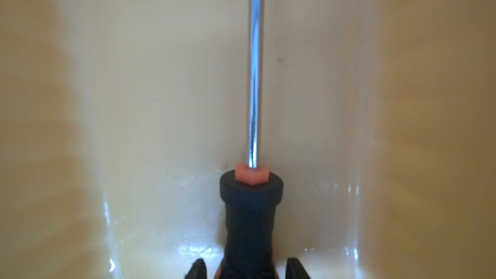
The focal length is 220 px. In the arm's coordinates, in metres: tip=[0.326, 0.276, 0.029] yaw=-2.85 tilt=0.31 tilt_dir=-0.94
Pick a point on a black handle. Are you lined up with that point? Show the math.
Black handle: pixel (249, 227)
Spot straight below the gripper: (248, 264)
Gap right in the picture ≈ 0.001 m
Gap up in the picture ≈ 0.021 m
Picture right, in the arm's axes = (cos(yaw), sin(yaw)) = (cos(-2.85), sin(-2.85)) = (-0.958, -0.287)
Picture up, in the arm's axes = (-sin(yaw), cos(yaw)) = (0.287, -0.958)
Move = gap right × picture right + gap up × picture up = 0.001 × (-0.958, -0.287) + 0.021 × (0.287, -0.958) = (0.005, -0.020) m
New position = tip + move = (0.326, 0.276) + (0.005, -0.020) = (0.331, 0.256) m
Length of the move = √(0.005² + (-0.020)²) = 0.021 m
Lined up (within 0.02 m)? 0.021 ≥ 0.02, so no
